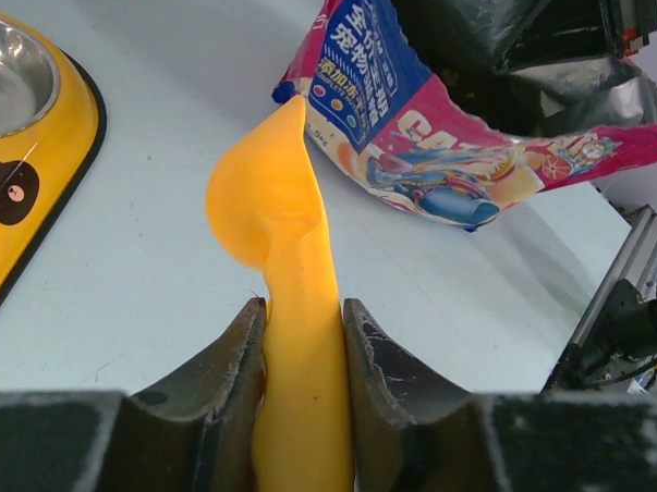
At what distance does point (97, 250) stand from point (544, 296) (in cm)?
52.2

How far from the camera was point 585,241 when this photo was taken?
699 millimetres

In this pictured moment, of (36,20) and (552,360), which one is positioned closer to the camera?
(36,20)

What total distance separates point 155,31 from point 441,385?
0.569 m

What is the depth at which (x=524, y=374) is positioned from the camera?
0.532 meters

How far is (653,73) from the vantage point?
708 mm

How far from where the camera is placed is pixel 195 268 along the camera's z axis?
1.386 feet

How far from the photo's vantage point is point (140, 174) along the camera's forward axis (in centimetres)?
44.0

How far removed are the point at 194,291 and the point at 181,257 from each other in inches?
1.35

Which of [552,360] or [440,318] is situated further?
[552,360]

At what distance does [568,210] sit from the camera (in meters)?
0.716

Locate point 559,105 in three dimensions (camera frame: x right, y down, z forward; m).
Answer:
(0.171, -0.105, 0.351)

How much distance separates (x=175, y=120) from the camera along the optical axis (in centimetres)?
48.7

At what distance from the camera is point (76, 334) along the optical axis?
1.169 ft

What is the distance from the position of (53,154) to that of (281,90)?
23.5cm

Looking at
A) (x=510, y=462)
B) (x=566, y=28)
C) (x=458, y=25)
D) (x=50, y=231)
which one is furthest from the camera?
(x=50, y=231)

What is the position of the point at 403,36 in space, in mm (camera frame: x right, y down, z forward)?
(55, -153, 343)

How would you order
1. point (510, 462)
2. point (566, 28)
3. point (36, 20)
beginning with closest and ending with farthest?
point (510, 462)
point (566, 28)
point (36, 20)

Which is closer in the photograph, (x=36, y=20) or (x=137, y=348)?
(x=137, y=348)

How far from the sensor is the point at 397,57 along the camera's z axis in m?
0.356

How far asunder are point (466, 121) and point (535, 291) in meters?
0.326

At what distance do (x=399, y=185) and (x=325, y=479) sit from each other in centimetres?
40.7

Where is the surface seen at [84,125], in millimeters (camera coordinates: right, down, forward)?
(-221, -109, 417)
